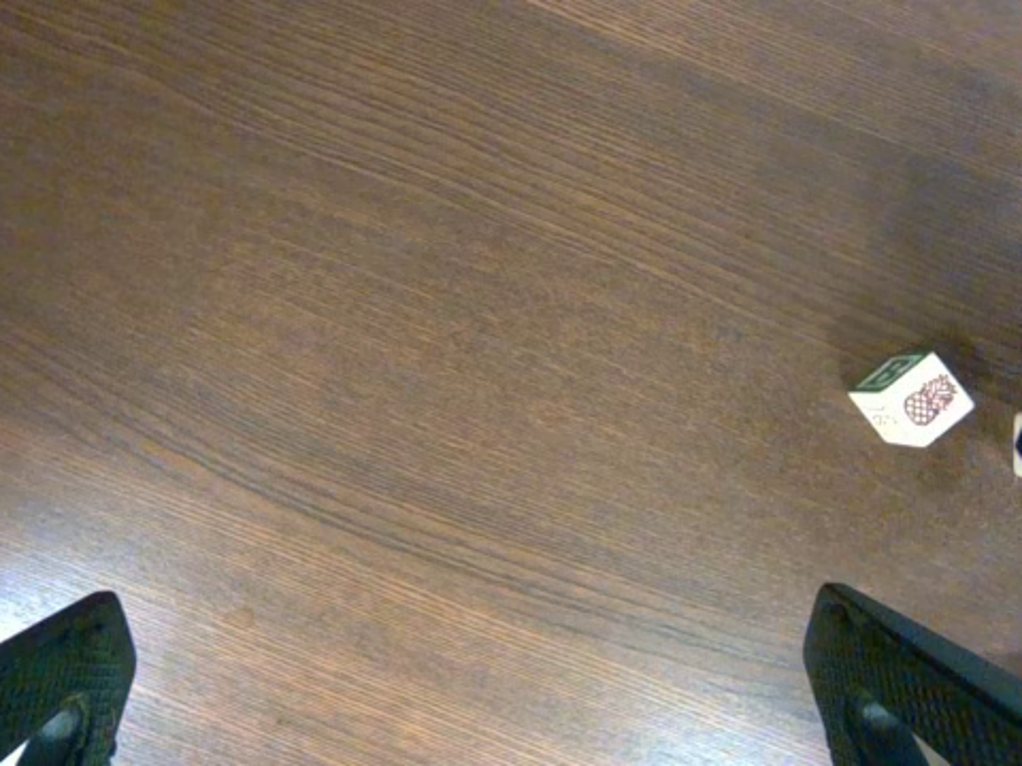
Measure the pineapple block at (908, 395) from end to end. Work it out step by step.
Physical span ≈ 3.8 cm
Opposite edges: (884, 365), (940, 435)
Span in pixels = √((940 - 884)² + (435 - 365)²) = 90 px
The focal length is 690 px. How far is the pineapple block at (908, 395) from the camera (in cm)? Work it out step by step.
Depth = focal length · physical span / span in pixels = 690 · 3.8 / 90 = 29.1 cm
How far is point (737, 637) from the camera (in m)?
0.327
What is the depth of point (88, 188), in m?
0.332
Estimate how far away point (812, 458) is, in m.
0.328
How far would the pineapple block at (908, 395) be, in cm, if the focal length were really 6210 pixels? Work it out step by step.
Depth = focal length · physical span / span in pixels = 6210 · 3.8 / 90 = 262.2 cm
